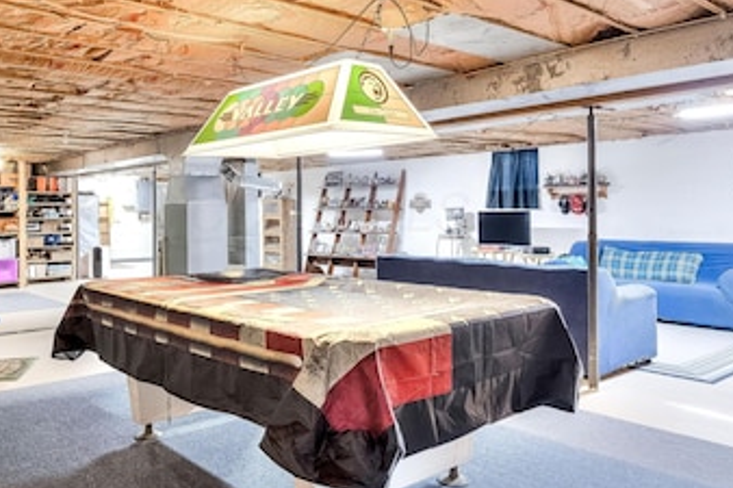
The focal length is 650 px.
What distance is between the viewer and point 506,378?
8.71 feet

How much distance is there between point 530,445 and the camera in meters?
3.73

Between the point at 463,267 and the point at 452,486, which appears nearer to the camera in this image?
the point at 452,486

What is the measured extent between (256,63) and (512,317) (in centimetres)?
279

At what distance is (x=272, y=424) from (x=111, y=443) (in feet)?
6.12

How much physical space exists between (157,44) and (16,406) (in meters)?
2.60

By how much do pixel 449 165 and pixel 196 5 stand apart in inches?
303

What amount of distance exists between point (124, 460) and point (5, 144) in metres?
7.41

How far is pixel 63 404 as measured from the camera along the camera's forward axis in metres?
4.37

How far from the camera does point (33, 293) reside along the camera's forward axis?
992 cm

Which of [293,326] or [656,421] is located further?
[656,421]

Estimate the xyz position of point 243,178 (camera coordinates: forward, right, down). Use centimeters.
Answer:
(774, -149, -79)

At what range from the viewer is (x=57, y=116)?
252 inches

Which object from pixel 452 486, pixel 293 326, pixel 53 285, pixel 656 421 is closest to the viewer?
pixel 293 326

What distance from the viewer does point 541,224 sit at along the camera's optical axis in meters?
9.60

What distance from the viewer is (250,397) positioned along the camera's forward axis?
240 cm

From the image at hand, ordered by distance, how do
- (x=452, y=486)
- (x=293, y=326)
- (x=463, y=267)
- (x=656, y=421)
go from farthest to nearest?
1. (x=463, y=267)
2. (x=656, y=421)
3. (x=452, y=486)
4. (x=293, y=326)

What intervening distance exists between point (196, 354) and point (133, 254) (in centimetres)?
1299

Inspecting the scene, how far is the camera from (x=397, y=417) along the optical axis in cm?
217

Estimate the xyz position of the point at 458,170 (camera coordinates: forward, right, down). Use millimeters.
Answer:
(10486, 1452, -1200)

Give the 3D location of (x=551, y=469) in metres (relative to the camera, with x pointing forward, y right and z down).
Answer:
(3.39, 0.92, 1.13)

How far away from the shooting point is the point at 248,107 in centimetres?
337

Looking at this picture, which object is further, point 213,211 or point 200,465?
point 213,211
